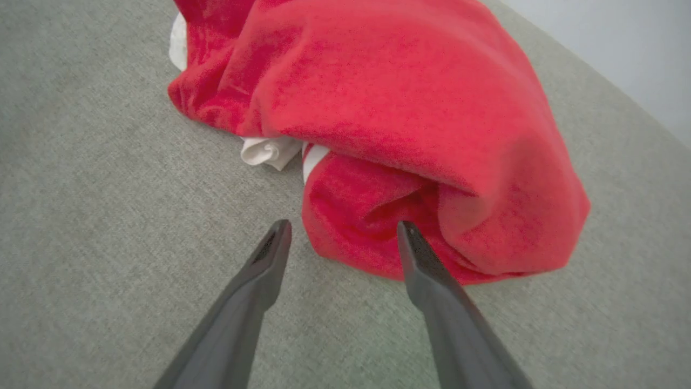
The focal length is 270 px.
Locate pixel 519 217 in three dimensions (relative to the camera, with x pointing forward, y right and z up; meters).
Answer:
(0.090, 0.060, -0.008)

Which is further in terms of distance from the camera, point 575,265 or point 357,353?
point 575,265

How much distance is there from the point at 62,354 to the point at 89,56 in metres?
0.15

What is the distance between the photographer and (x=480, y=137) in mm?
76

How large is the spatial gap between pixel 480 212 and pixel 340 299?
0.07 metres

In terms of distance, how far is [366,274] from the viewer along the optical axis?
124 mm

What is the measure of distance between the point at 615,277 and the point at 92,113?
0.30 m

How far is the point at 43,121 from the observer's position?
129 mm

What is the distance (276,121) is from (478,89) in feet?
0.21

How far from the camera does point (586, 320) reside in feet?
0.45

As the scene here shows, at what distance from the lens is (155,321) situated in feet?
0.37

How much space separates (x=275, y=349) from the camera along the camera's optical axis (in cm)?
11.2

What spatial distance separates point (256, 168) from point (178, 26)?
0.286ft

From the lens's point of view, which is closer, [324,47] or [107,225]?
[324,47]

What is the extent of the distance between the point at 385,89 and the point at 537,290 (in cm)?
13.3

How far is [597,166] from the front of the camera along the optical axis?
186 mm

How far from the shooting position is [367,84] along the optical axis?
8.1 cm

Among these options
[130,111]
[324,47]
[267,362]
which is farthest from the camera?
[130,111]

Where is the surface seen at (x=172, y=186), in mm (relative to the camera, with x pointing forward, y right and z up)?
(126, -81, 4)

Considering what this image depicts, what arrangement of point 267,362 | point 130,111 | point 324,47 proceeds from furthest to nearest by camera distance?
point 130,111
point 267,362
point 324,47

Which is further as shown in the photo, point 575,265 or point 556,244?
point 575,265

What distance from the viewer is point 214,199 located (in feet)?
0.41

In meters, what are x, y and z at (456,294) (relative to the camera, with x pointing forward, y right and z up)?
(0.071, 0.030, -0.027)
